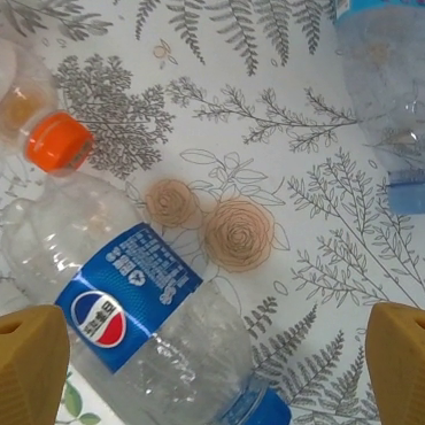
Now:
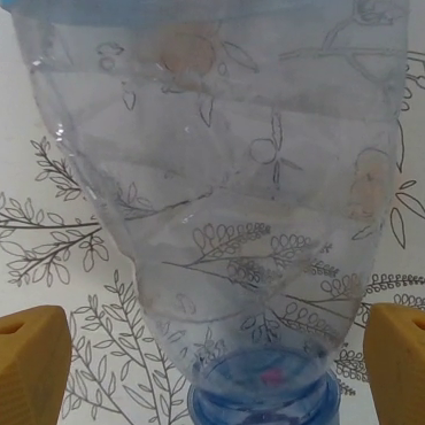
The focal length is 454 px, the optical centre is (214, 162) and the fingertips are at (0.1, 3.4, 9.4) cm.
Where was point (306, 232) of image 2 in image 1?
out of view
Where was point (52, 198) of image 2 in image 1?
[312, 113]
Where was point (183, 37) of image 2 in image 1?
[376, 45]
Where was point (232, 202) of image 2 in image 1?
[395, 119]
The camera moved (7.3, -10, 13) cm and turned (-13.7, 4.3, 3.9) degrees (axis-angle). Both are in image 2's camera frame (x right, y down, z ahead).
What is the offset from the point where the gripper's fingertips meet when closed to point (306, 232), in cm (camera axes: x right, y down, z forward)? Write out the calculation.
In image 1: out of view, so can't triangulate
Depth: about 11.4 cm
Right of the camera = (x - centre x) * depth / focal length = (306 - 214) * 11.4 / 454 = 2.3 cm
Down from the camera = (y - centre y) * depth / focal length = (232 - 162) * 11.4 / 454 = 1.8 cm
From the fingertips = (right, down, depth) - fingertips = (2.3, 1.8, 11.4) - (0.1, 3.4, 9.4) = (2.2, -1.6, 2.0) cm
Between the fingers? no
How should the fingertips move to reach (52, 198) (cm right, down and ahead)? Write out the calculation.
In image 1: (312, 113)
Lens distortion: small
Corrected for the turn = (312, 113) rotated by (13.7, -4.3, -3.9) degrees = (274, -6)
Shift in x = 274 - 52 = 222 px
Pixels from centre = 274 - 214 = 60 px
Depth = (focal length * move right - pixels from centre * move ahead) / shift = (454 * 7.3 - 60 * 13) / 222 = (3314.2 - 780) / 222 = 2534.2 / 222 = 11.4 cm
Right of the camera = (x - centre x) * depth / focal length = (52 - 214) * 11.4 / 454 = -4.1 cm
Down from the camera = (y - centre y) * depth / focal length = (198 - 162) * 11.4 / 454 = 0.9 cm
From the fingertips = (right, down, depth) - fingertips = (-4.1, 0.9, 11.4) - (0.1, 3.4, 9.4) = (-4.2, -2.5, 2.0) cm
Between the fingers? no
